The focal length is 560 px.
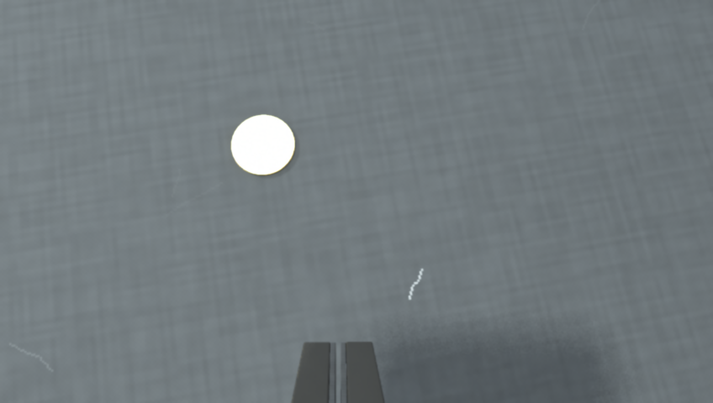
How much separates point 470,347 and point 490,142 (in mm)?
81

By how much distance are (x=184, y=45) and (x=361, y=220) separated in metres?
0.104

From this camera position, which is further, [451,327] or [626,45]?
[626,45]

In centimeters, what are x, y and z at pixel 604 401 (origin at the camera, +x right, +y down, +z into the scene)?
(9.0, 7.3, 20.4)

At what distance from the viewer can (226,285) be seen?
0.690ft

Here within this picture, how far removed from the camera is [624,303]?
213 mm

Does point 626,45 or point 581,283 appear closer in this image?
point 581,283

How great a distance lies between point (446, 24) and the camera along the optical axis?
0.786 feet

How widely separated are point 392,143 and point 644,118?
4.16 inches

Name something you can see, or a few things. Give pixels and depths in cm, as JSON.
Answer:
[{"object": "coin", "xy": [262, 145], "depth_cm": 22.2}]

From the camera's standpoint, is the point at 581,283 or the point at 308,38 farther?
the point at 308,38

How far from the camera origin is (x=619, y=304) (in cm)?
21.3

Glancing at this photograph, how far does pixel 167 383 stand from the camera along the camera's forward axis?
0.201 meters

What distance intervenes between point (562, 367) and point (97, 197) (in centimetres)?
18.7

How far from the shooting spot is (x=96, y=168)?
0.219 m

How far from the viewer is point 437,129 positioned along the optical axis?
22.8cm

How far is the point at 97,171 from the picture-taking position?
219 millimetres

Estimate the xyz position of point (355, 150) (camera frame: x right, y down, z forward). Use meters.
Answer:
(-0.001, -0.020, 0.225)
